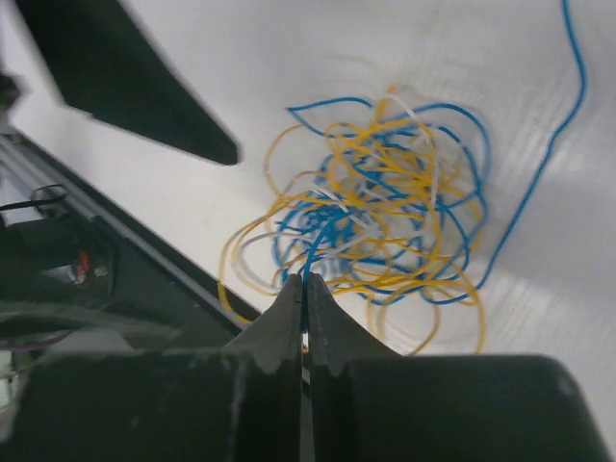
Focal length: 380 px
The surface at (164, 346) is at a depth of 39.2 cm.
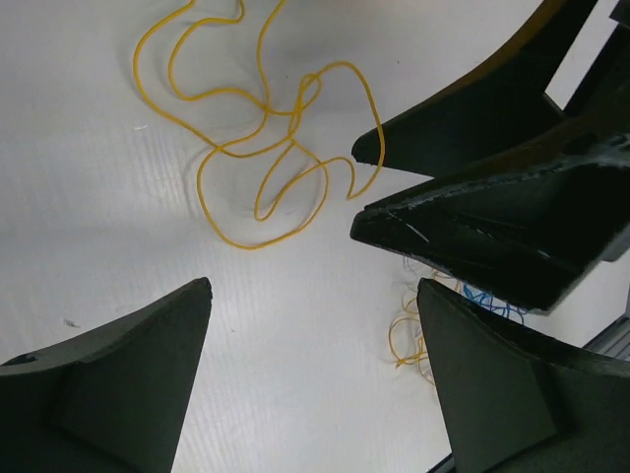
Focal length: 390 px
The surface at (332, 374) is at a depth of 29.8 cm.
